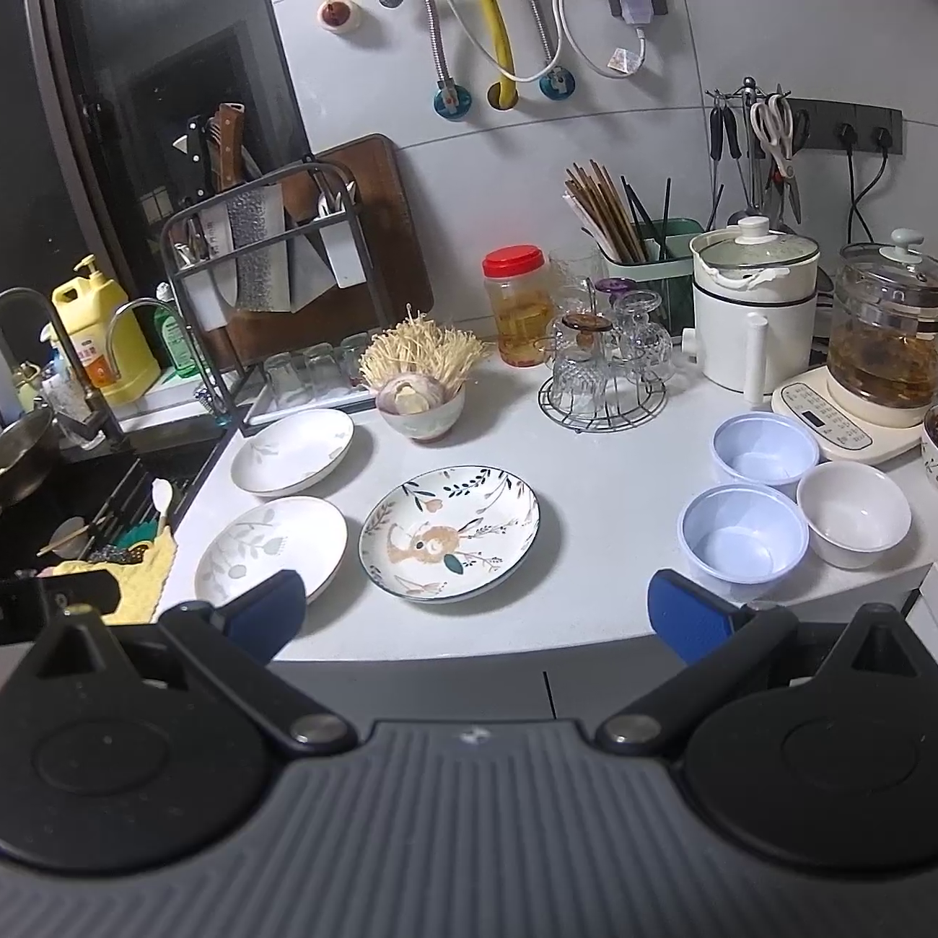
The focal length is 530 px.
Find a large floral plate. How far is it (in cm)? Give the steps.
Position in the image: (451, 532)
Endpoints: (359, 549), (539, 519)
Size in the image = sqrt((539 - 359)^2 + (549 - 519)^2) = 182 px
Real size ≈ 18.1 cm
Depth = focal length * real size / size in the image = 530 * 18.1 / 182 = 52.7 cm
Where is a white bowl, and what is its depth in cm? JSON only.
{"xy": [856, 509], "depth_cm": 42.4}
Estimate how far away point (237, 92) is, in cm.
70.7
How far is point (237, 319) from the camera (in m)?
0.815
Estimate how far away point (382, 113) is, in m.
0.684
